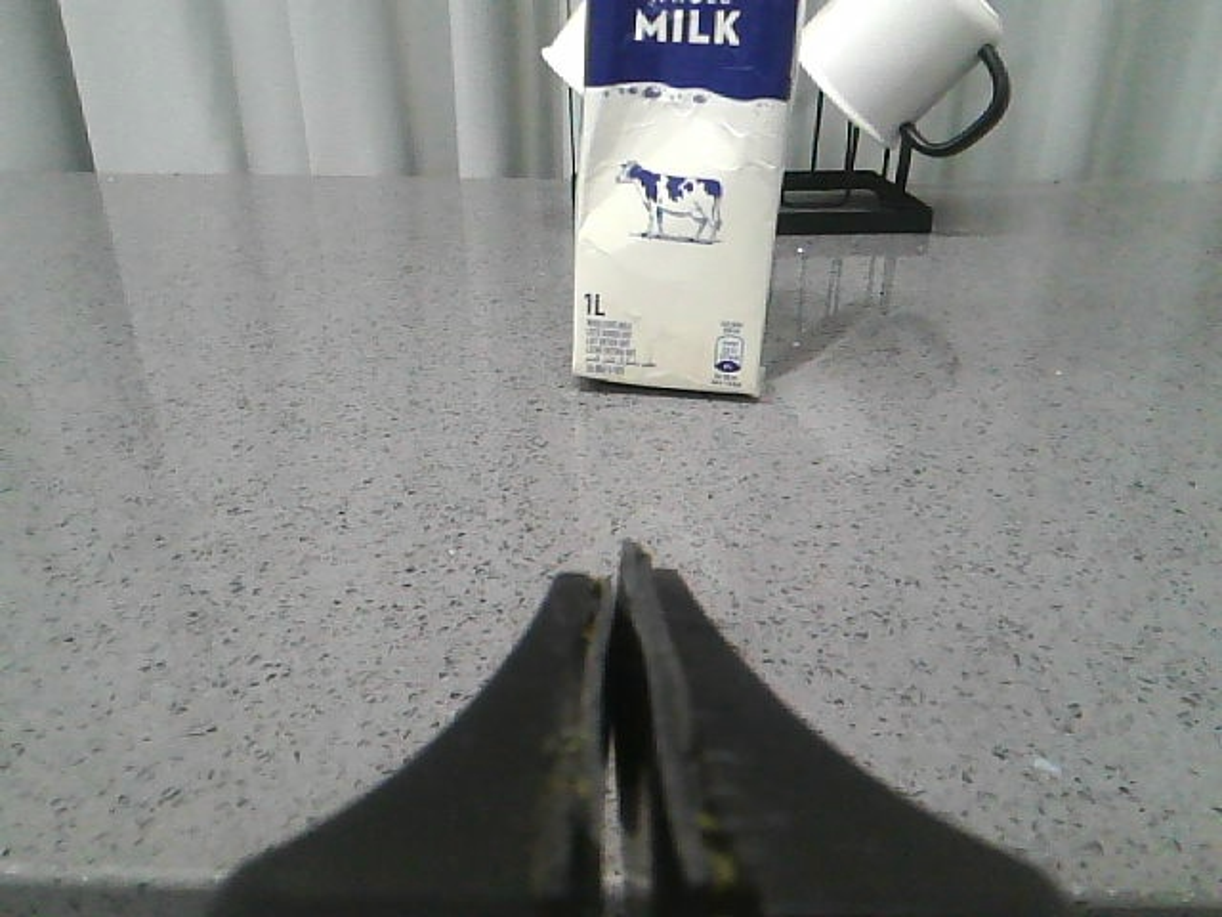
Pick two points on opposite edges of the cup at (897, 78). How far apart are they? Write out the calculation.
True size ~ 10.7 cm
Opposite edges: (812, 78), (1007, 78)
Size in pixels = 1007 - 812 = 195 px
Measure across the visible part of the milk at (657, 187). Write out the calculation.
True size ~ 7.0 cm
Opposite edges: (580, 181), (777, 198)
Size in pixels = sqrt((777 - 580)**2 + (198 - 181)**2) = 198 px
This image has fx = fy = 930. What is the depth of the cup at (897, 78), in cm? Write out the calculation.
Distance = focal length * true size / size in pixels = 930 * 10.7 / 195 = 51.0 cm
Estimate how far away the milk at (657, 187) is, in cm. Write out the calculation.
Distance = focal length * true size / size in pixels = 930 * 7.0 / 198 = 32.9 cm
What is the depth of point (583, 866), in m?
0.064
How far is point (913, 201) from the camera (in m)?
0.616
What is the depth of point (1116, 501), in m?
0.292
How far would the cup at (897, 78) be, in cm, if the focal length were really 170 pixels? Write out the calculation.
Distance = focal length * true size / size in pixels = 170 * 10.7 / 195 = 9.3 cm
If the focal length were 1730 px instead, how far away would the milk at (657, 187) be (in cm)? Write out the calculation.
Distance = focal length * true size / size in pixels = 1730 * 7.0 / 198 = 61.2 cm
